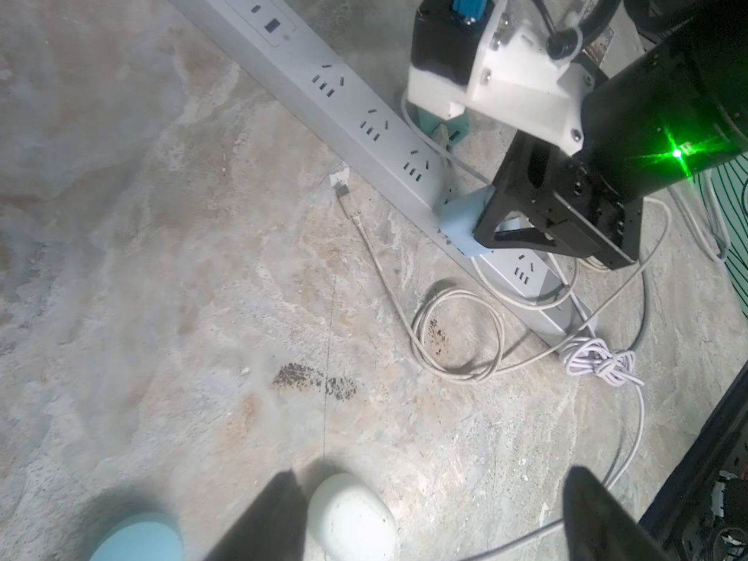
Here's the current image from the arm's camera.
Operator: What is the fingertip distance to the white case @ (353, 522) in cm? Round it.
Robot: 19
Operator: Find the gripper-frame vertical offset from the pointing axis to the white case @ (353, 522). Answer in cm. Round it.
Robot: 16 down
